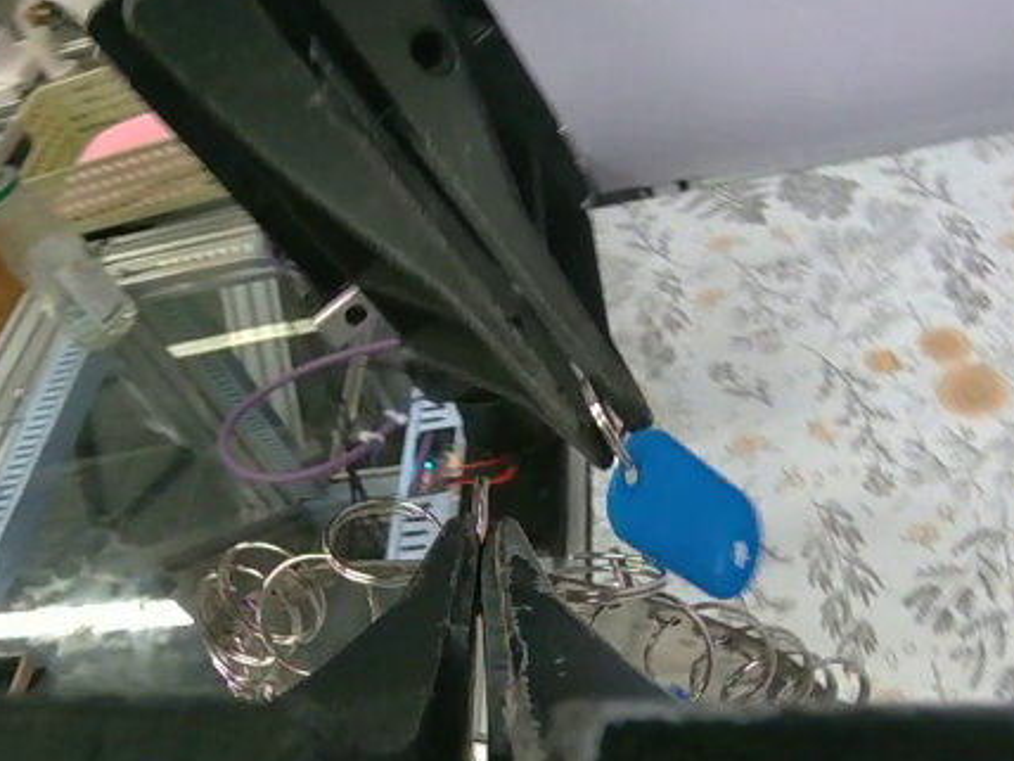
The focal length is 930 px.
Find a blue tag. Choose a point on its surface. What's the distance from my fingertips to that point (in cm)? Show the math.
Where the fingertips would meet: pixel (484, 534), depth ~ 14.9 cm
Blue tag: pixel (683, 515), depth ~ 16.1 cm
Forward = object depth - fingertip depth = 16.1 - 14.9 = 1.2 cm
Right of the fingertips ~ 3.4 cm
Down from the fingertips ~ -0.2 cm
Straight-line distance = sqrt(forward**2 + right**2 + down**2) = sqrt(1.2**2 + 3.4**2 + (-0.2)**2) = 3.6 cm
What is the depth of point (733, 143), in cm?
79.5
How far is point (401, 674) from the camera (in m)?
0.084
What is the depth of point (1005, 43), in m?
0.708
